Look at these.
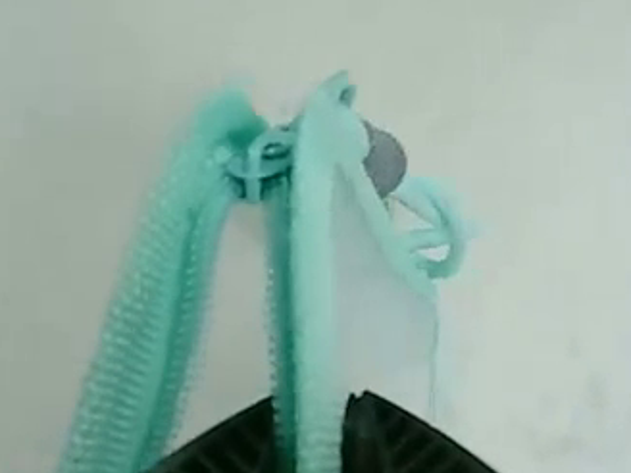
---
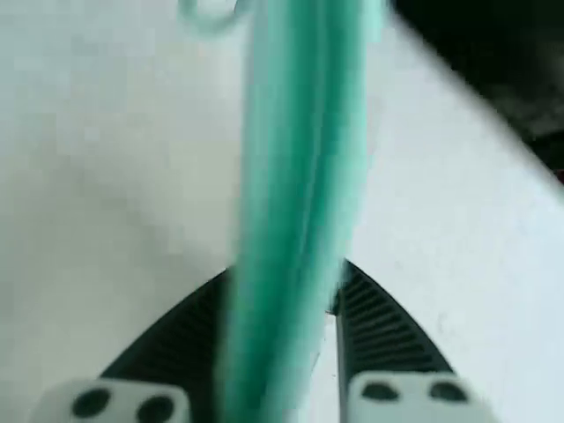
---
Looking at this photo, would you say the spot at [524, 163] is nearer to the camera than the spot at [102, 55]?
Nope
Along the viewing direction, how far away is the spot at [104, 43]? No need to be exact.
Around 10 inches
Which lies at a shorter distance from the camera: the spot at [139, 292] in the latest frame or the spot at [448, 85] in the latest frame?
The spot at [139, 292] in the latest frame
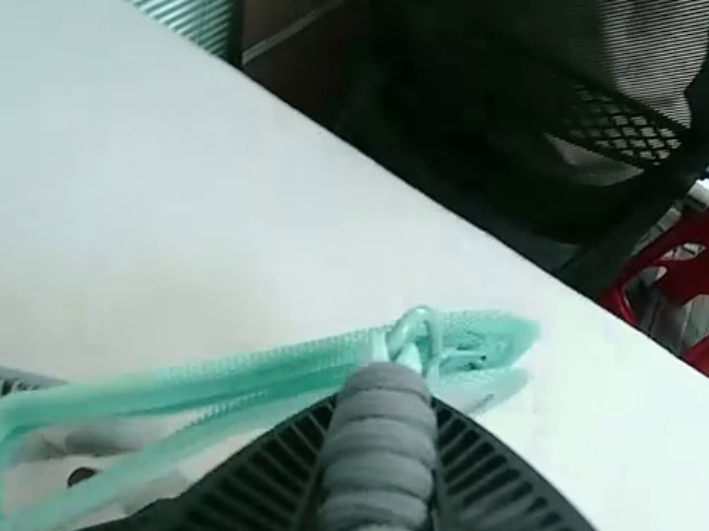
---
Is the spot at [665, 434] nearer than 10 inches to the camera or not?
Nope
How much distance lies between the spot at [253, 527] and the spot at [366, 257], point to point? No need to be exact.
Around 14 inches
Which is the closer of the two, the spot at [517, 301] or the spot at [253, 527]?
The spot at [253, 527]
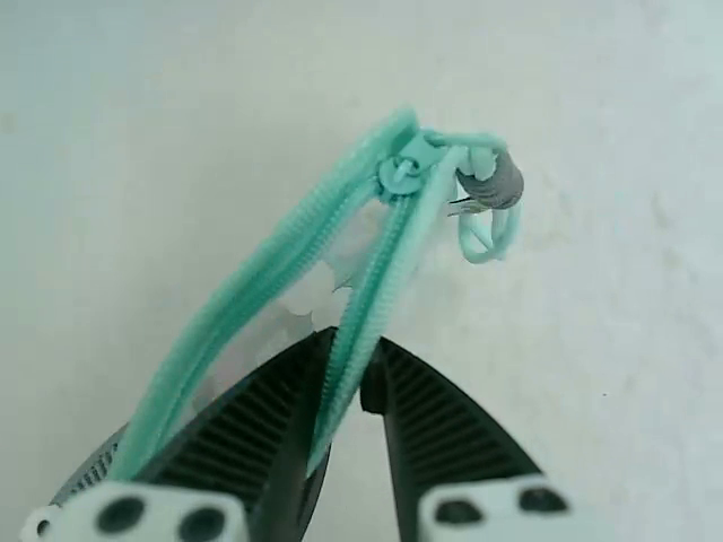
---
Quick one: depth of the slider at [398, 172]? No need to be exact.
Around 5 inches
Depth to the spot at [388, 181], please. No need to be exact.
Around 5 inches
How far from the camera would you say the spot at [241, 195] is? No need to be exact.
Around 13 inches
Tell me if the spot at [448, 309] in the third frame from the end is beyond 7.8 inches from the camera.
Yep
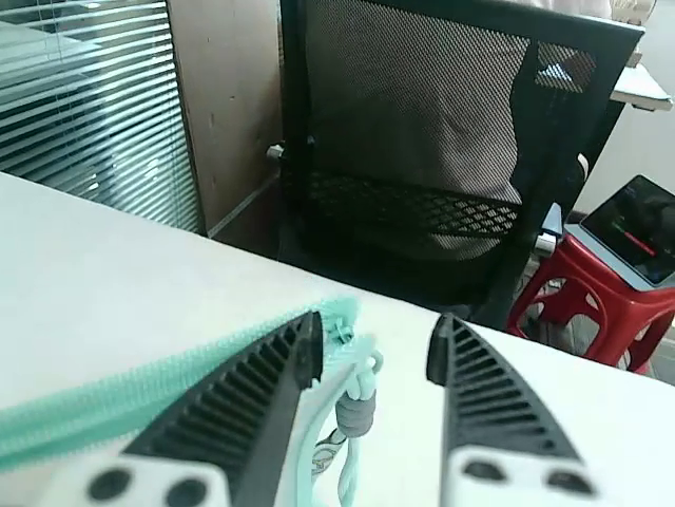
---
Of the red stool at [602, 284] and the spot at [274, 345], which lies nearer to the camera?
The spot at [274, 345]
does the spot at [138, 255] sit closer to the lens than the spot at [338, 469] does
Nope
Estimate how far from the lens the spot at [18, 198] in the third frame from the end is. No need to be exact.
Around 16 inches
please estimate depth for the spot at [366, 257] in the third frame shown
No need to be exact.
Around 17 inches
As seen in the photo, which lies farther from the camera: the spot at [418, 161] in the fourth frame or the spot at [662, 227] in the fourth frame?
The spot at [662, 227] in the fourth frame
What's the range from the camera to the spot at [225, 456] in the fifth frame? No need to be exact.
Around 3 inches
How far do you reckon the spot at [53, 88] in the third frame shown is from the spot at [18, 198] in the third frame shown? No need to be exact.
Around 4 inches
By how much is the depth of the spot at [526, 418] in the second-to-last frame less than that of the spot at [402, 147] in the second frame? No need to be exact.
2 inches
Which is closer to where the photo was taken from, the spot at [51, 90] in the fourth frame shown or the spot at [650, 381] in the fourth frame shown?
The spot at [650, 381] in the fourth frame shown
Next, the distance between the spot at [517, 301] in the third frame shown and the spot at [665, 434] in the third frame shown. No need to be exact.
Around 5 inches
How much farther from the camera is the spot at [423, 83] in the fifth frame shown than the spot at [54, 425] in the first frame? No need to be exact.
13 inches
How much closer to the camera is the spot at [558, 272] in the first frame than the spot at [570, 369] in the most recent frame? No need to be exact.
3 inches
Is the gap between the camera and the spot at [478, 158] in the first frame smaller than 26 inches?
Yep
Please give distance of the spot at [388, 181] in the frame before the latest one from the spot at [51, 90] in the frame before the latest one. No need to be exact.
Around 15 inches
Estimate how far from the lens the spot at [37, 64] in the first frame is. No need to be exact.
Around 15 inches
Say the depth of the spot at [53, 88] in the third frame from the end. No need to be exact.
Around 18 inches
